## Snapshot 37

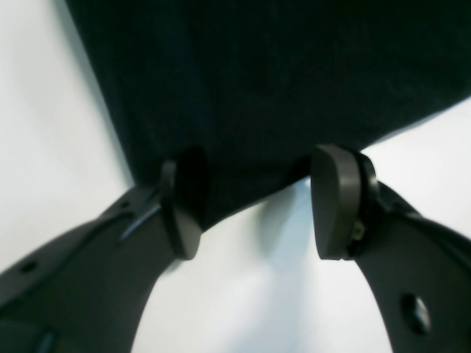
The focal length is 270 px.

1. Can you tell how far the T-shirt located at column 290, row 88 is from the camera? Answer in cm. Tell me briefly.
I'd estimate 11.2 cm.
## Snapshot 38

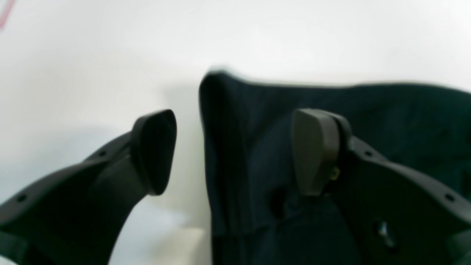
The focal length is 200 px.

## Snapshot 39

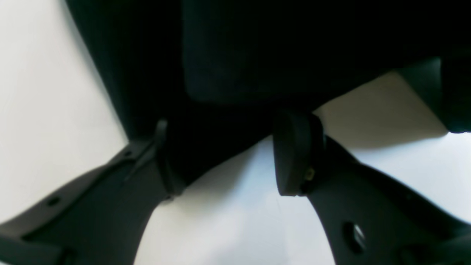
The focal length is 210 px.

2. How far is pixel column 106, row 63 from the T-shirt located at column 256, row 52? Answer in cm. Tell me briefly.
About 8.6 cm apart.
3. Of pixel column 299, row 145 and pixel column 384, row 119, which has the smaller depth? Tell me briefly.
It's pixel column 299, row 145.
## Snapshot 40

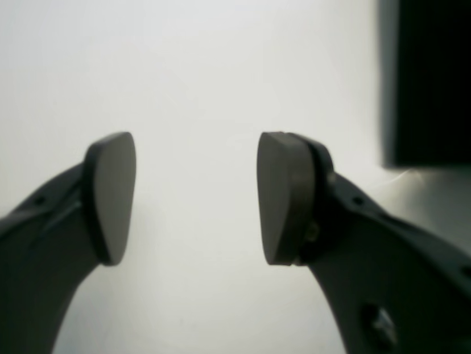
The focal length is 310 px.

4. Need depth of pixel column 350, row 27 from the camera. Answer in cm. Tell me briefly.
It's about 22.8 cm away.
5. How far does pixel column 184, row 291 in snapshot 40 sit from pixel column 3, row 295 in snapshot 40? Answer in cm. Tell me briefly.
About 15.2 cm apart.
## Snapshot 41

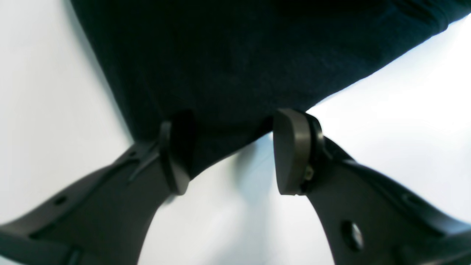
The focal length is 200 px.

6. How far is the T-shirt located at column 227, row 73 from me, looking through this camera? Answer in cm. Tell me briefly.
About 11.6 cm from the camera.
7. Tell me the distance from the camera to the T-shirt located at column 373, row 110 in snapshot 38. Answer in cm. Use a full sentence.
The camera is 16.8 cm from the T-shirt located at column 373, row 110 in snapshot 38.
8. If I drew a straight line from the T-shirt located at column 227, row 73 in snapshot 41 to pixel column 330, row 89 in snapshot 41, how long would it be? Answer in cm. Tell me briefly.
~6.5 cm
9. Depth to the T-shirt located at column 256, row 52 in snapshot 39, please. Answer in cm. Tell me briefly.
I'd say 12.2 cm.
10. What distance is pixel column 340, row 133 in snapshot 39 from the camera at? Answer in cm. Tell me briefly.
About 12.3 cm from the camera.
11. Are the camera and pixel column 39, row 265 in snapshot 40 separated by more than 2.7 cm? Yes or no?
yes
